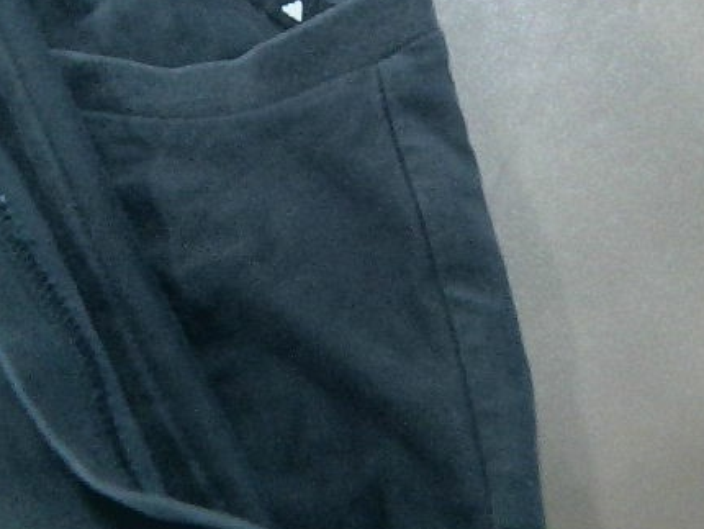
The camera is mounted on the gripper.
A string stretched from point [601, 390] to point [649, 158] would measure 52 millimetres.
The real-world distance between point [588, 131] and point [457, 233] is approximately 40 millimetres.
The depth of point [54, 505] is 170 millimetres.
